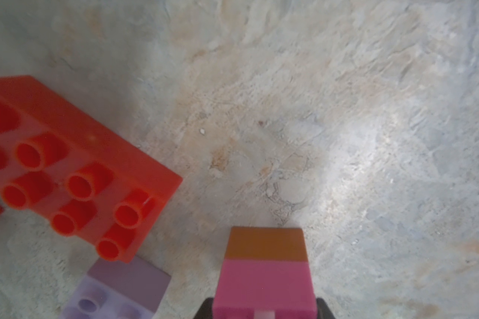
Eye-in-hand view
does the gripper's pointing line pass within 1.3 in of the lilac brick No.
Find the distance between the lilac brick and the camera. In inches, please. Around 3.8 in.
